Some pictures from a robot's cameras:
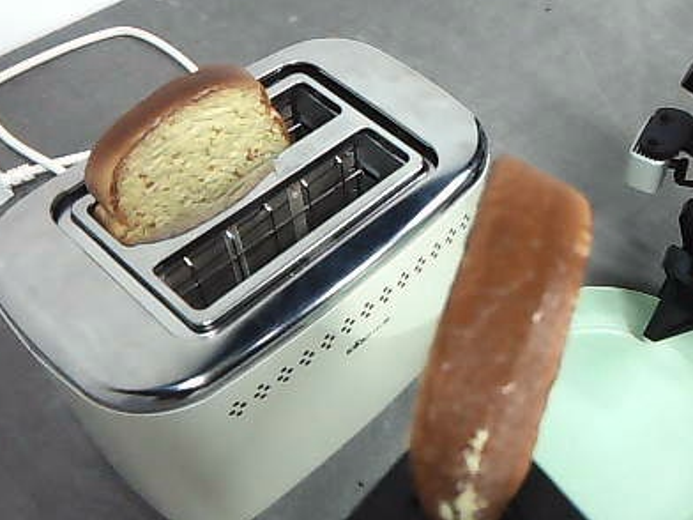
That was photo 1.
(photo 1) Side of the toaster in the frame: left.
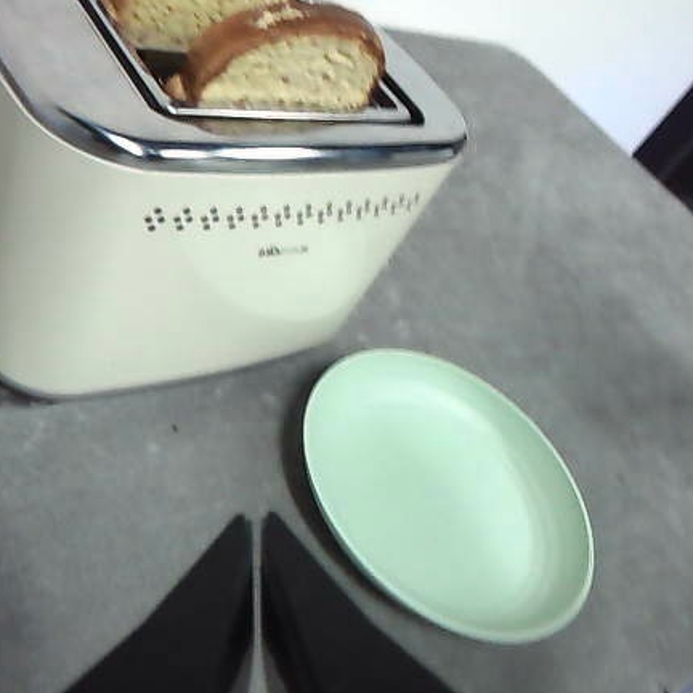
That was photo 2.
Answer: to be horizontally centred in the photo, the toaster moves right.
